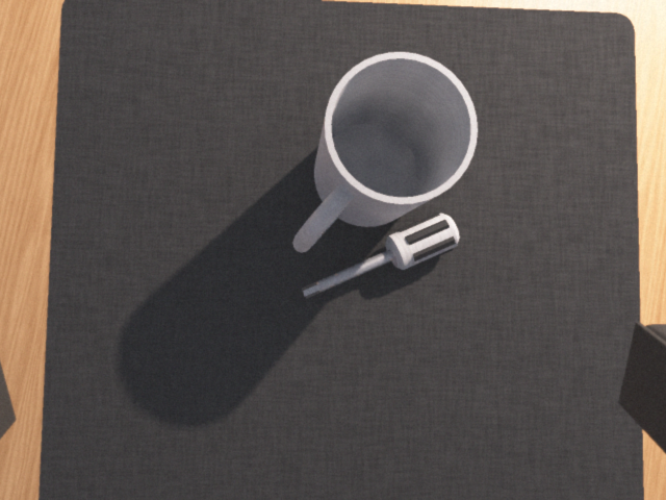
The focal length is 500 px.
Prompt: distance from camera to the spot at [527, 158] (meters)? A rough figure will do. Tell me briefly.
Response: From the viewpoint of this photo, the spot at [527, 158] is 0.34 meters away.

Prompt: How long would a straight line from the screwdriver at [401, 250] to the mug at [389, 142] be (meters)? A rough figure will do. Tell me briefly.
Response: The Euclidean distance from the screwdriver at [401, 250] to the mug at [389, 142] measures 0.08 meters.

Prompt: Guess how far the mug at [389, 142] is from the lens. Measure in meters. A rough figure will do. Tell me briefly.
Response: The camera is separated from the mug at [389, 142] by 0.33 meters.

